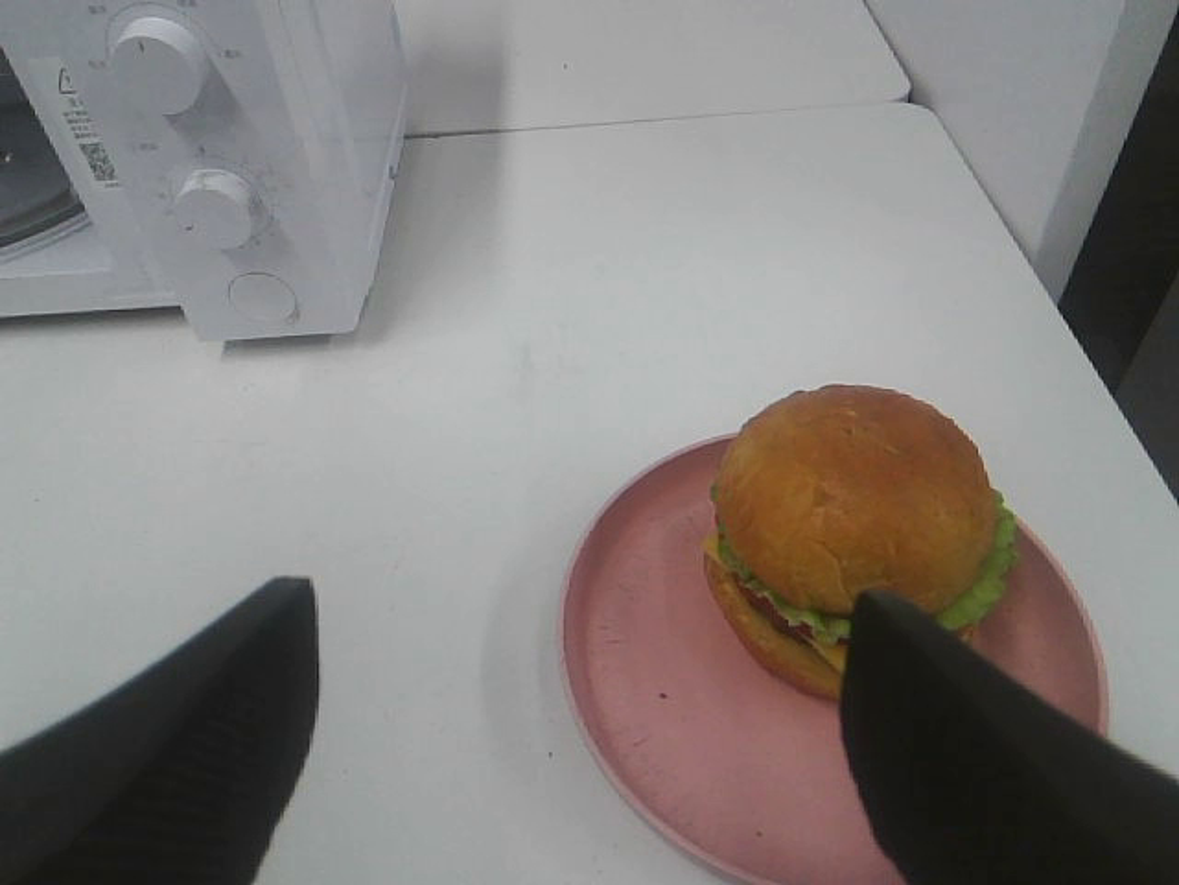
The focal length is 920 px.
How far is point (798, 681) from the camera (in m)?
0.36
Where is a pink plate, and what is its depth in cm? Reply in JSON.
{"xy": [682, 721], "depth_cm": 36.6}
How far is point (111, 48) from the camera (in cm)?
39.7
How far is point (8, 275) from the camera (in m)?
0.50
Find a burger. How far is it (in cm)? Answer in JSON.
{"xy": [857, 535], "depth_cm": 31.8}
